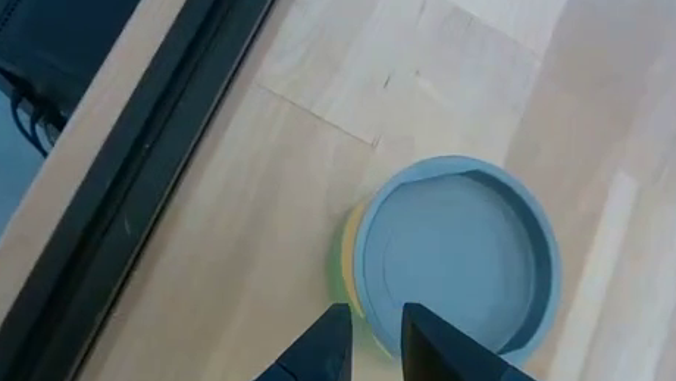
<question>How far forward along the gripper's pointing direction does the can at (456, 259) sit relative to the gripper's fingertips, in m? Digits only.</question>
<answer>0.032</answer>
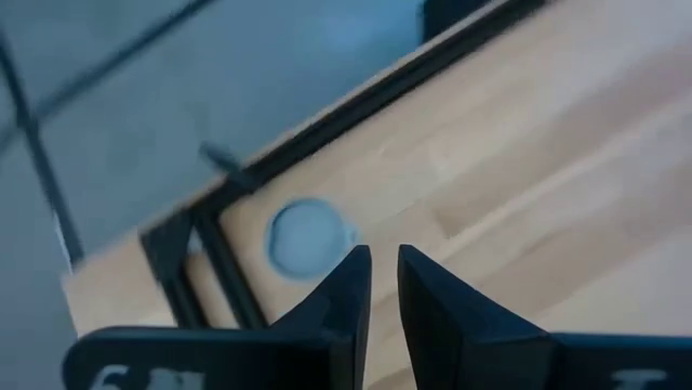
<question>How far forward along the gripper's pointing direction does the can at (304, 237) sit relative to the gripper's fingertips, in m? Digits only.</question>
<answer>0.140</answer>
